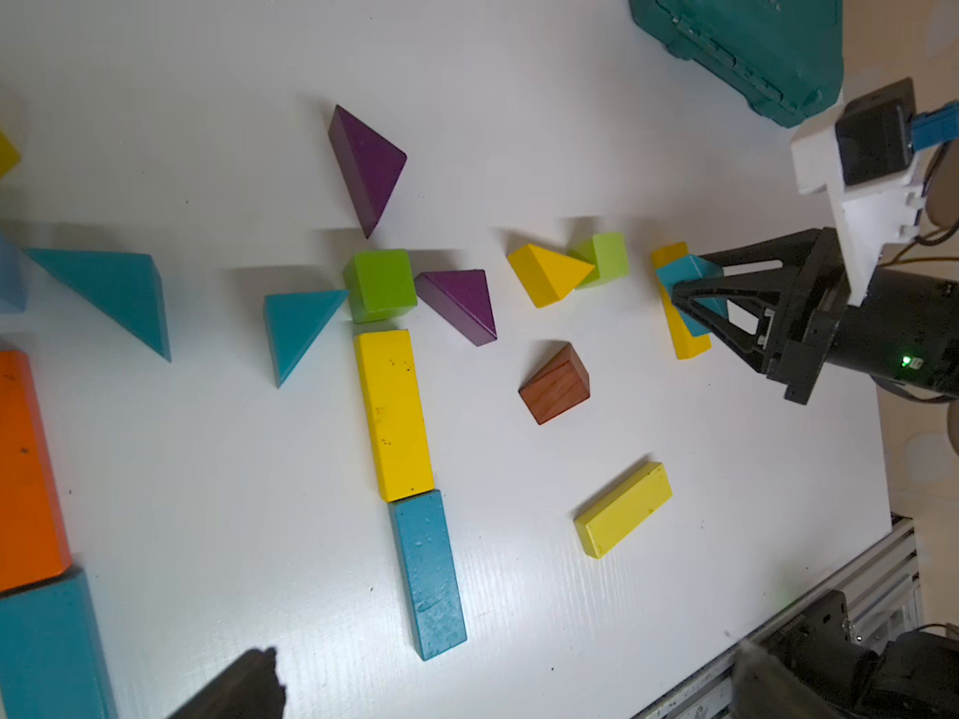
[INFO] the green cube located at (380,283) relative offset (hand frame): left by 7 cm, up by 3 cm and forward by 19 cm
